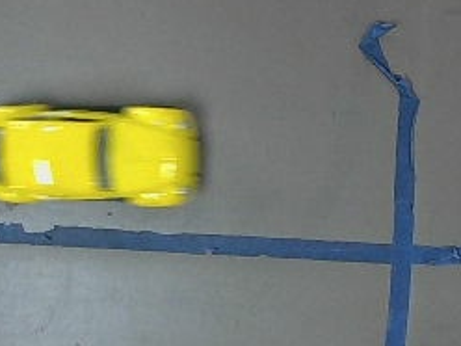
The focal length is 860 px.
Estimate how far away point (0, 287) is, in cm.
43.7
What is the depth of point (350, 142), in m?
0.424
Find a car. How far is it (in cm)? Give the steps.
Position in the image: (32, 153)
Endpoints: (83, 200), (84, 109)
Size in pixels = √((84 − 83)² + (200 − 109)²) = 91 px
True size ≈ 4.4 cm
Distance = focal length × true size ÷ size in pixels = 860 × 4.4 ÷ 91 = 41.6 cm
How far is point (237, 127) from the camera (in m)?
0.425
